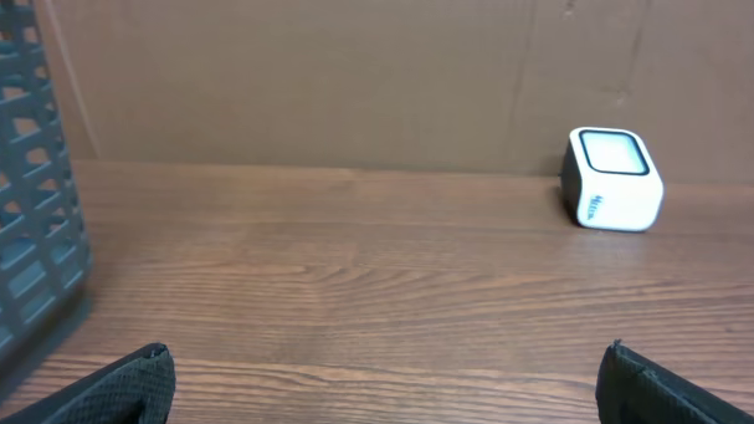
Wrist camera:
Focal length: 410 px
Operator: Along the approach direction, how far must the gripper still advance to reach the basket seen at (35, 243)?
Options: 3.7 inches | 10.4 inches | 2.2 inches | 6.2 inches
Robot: 6.2 inches
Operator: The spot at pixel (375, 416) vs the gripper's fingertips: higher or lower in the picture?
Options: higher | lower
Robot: lower
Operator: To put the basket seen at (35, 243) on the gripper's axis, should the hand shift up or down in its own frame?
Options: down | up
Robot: down
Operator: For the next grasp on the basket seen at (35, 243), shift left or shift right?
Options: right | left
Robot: left
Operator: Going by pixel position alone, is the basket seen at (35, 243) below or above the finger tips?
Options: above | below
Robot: above
